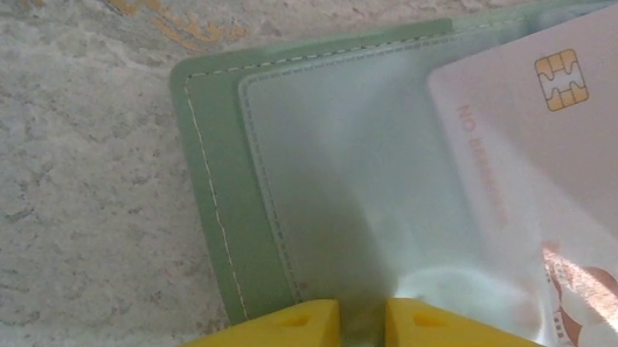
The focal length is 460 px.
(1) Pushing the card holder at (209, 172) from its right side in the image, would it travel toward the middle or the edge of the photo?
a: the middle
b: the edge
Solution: b: the edge
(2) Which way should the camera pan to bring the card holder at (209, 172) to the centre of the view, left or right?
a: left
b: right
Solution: a: left
